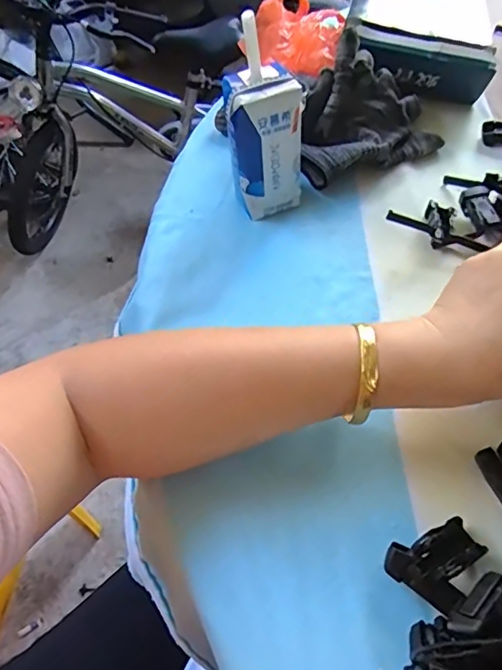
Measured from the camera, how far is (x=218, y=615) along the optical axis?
251 mm

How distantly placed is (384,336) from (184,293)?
0.166m

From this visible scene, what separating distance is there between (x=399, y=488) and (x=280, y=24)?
50.0 cm

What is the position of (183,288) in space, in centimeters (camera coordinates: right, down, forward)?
(-5.0, -3.4, 38.6)

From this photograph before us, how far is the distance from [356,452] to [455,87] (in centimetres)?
38.4

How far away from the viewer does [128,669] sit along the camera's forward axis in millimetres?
516

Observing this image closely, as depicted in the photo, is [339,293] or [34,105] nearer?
[339,293]

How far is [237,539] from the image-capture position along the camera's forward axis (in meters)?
0.274

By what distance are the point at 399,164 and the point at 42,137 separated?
1261 millimetres

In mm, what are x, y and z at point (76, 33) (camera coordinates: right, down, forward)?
(-802, -1385, 2405)

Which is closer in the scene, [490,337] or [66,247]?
[490,337]

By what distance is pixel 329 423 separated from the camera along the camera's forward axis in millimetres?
312

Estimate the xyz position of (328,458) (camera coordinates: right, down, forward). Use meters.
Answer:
(0.045, 0.071, 0.301)

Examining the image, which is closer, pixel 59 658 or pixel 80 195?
pixel 59 658

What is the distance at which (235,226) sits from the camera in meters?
0.427

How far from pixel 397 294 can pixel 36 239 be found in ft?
5.094

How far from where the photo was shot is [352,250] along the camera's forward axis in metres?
0.400

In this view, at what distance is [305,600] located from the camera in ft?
0.842

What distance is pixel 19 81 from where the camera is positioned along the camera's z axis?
122.9 cm

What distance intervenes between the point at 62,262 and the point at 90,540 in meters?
0.945

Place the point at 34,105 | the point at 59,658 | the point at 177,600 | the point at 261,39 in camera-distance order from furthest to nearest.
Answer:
the point at 34,105 > the point at 261,39 > the point at 59,658 > the point at 177,600

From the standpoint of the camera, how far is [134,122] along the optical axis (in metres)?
1.537

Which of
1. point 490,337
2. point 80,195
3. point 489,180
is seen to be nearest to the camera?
point 490,337
